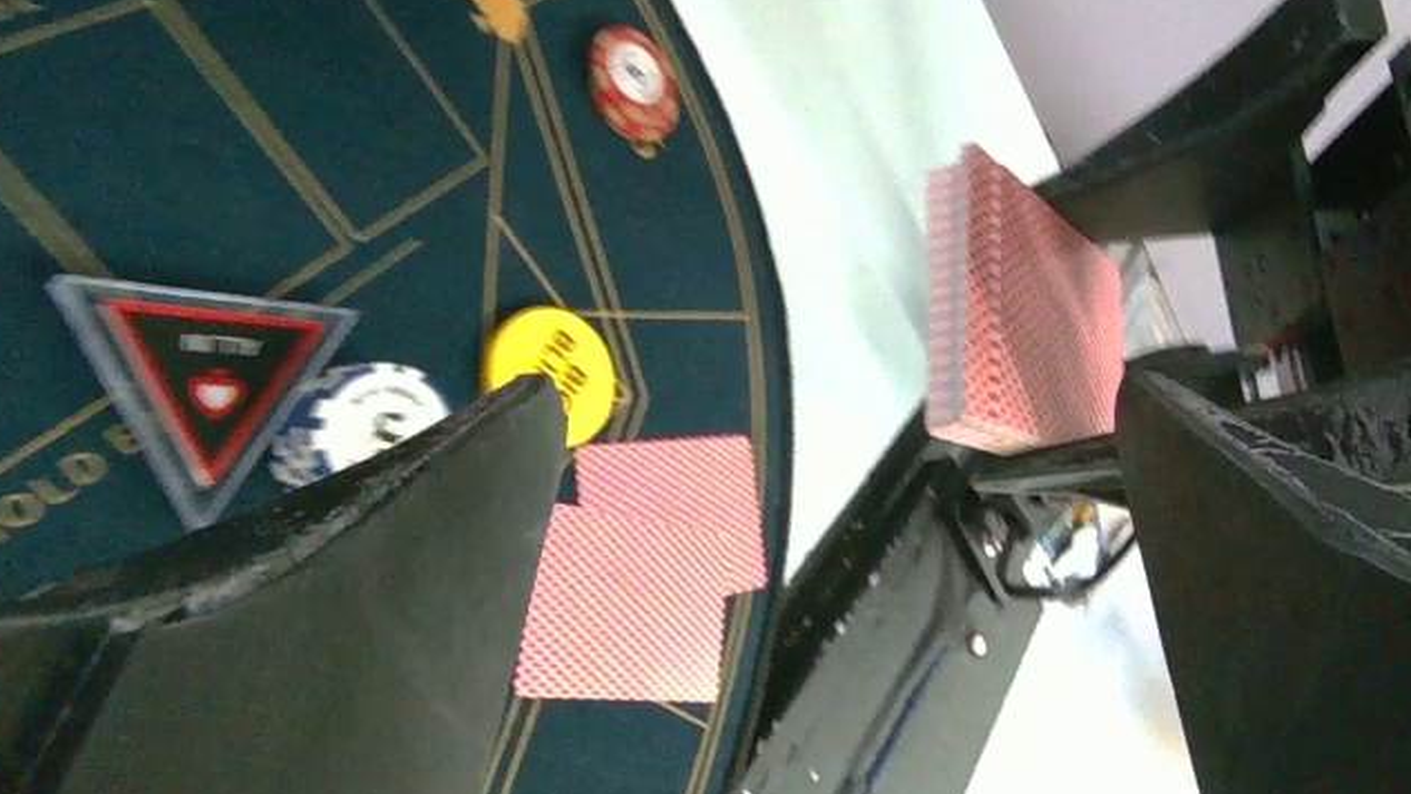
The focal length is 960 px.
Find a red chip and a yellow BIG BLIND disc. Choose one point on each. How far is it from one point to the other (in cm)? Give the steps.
Red chip: pixel (634, 81), depth ≈ 40.1 cm
Yellow BIG BLIND disc: pixel (547, 344), depth ≈ 34.3 cm
Gap in the image plane ≈ 10.8 cm
Depth gap = 40.1 - 34.3 = 5.8 cm
Distance = √(gap in the image plane² + depth gap²) = √(10.8² + 5.8²) = 12.3 cm
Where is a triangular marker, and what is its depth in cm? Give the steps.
Location: (199, 355)
Edge pixels: (176, 514), (203, 293)
Span in pixels = √((203 - 176)² + (514 - 293)²) = 223 px
True span ≈ 5.9 cm
Depth = focal length · true span / span in pixels = 960 · 5.9 / 223 = 25.4 cm
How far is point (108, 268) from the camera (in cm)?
25.1
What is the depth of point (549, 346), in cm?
34.3
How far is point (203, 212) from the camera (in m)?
0.273
